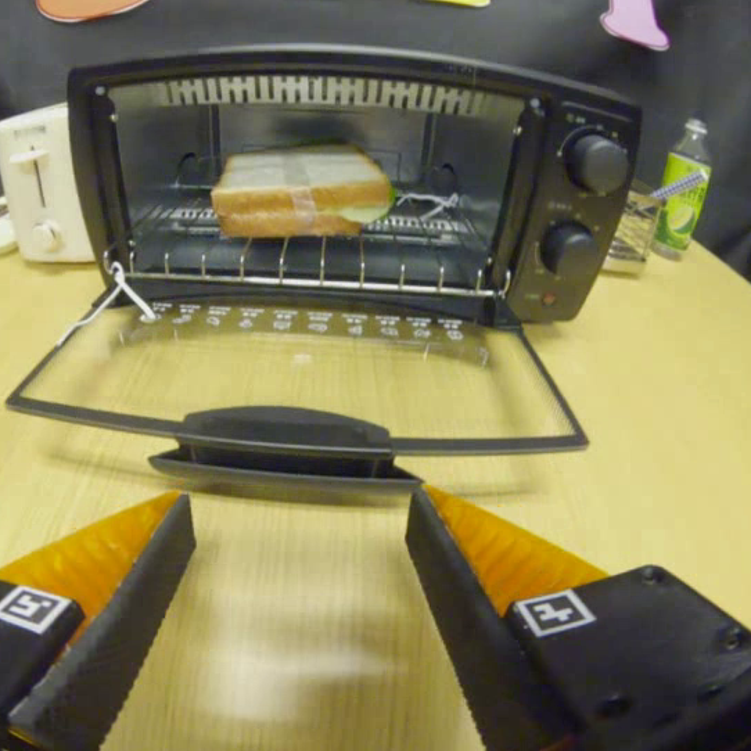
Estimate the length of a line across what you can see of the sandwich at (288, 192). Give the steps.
True span ≈ 10.7 cm
Endpoints: (210, 196), (392, 188)
Span in the image = √((392 − 210)² + (196 − 188)²) = 182 px
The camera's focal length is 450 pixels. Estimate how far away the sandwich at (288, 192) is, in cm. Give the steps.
Depth = focal length × true span / span in the image = 450 × 10.7 / 182 = 26.5 cm
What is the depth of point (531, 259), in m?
0.262
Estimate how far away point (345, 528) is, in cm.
18.4
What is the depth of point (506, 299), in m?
0.286
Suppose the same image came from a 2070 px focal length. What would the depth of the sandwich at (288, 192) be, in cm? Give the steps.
Depth = focal length × true span / span in the image = 2070 × 10.7 / 182 = 121.7 cm
